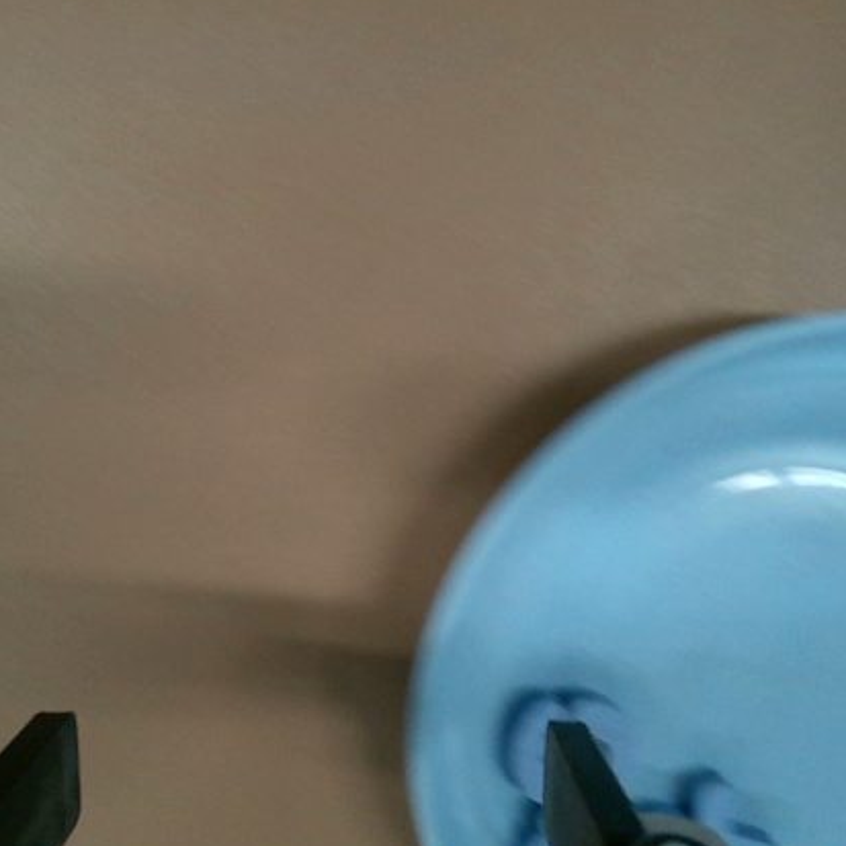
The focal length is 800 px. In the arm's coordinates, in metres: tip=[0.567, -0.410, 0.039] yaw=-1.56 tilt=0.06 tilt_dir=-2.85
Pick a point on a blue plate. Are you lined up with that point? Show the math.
Blue plate: at (750, 560)
Where the gripper would land: (320, 667)
Gap right in the image: about 0.110 m
Gap up in the image: about 0.028 m
Image right, in the arm's axes = (cos(yaw), sin(yaw)) = (cos(-1.56), sin(-1.56)) = (0.011, -1.000)
Image up, in the arm's axes = (-sin(yaw), cos(yaw)) = (1.000, 0.011)
Move = gap right * image right + gap up * image up = 0.110 * (0.011, -1.000) + 0.028 * (1.000, 0.011) = (0.029, -0.110) m
Goal = tip + move = (0.567, -0.410) + (0.029, -0.110) = (0.596, -0.520) m
Length of the move = sqrt(0.029^2 + (-0.110)^2) = 0.114 m
Lined up (within 0.02 m)? 0.114 >= 0.02, so no
